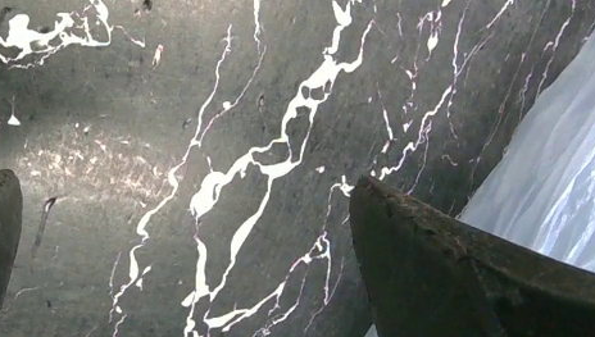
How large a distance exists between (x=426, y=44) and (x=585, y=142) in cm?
8.2

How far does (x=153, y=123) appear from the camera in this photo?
8.11 inches

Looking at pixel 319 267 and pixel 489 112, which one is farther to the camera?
pixel 489 112

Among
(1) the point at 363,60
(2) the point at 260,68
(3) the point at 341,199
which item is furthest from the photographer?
(3) the point at 341,199

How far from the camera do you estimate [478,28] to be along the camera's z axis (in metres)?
0.291

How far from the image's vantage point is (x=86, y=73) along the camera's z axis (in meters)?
0.185

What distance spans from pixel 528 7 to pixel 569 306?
0.270 m

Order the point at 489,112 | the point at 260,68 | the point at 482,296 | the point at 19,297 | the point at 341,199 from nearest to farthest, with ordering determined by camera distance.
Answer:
the point at 482,296 → the point at 19,297 → the point at 260,68 → the point at 341,199 → the point at 489,112

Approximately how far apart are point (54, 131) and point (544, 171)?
22.3 cm

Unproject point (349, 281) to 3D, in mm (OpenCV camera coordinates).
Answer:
(25, 57, 298)

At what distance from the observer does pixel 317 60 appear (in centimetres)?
24.1

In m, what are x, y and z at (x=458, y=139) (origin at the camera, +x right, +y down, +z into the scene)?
(0.082, -0.016, 0.309)

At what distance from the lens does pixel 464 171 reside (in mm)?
320

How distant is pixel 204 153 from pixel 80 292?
74mm

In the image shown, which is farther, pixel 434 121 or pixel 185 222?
pixel 434 121

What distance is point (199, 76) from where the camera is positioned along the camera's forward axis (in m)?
0.211

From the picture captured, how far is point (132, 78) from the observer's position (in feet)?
0.641

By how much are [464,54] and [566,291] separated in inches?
8.98

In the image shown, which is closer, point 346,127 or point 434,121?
point 346,127

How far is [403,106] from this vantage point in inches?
10.97

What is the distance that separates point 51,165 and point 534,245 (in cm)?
20.6

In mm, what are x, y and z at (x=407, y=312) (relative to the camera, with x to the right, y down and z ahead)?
(21, 28, 118)

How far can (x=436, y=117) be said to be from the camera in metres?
0.294
